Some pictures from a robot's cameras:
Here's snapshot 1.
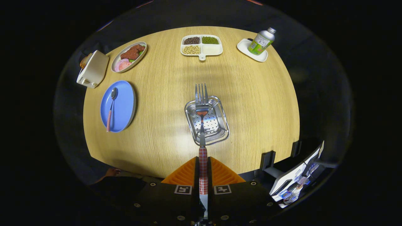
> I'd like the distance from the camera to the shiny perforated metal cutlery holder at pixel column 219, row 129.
29.1 cm
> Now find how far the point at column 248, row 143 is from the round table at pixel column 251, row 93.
18.1 cm
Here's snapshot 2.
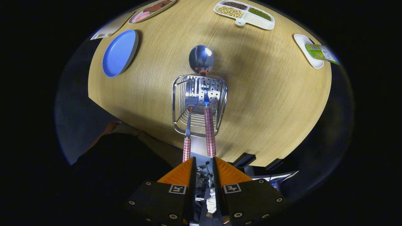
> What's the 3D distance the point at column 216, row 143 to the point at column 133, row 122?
33.5 cm
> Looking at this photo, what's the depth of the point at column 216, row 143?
31.5 cm
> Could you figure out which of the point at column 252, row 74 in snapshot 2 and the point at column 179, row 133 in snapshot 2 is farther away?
The point at column 179, row 133 in snapshot 2
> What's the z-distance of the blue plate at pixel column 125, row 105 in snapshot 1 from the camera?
28.7 cm
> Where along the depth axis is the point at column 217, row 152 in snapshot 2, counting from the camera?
33.7 cm
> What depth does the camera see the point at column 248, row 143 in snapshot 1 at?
29.7 cm
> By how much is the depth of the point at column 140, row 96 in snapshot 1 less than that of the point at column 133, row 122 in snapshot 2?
4.9 cm
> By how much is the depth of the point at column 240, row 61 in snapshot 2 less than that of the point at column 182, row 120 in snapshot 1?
11.5 cm
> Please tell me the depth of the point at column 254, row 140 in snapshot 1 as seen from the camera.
29.8 cm
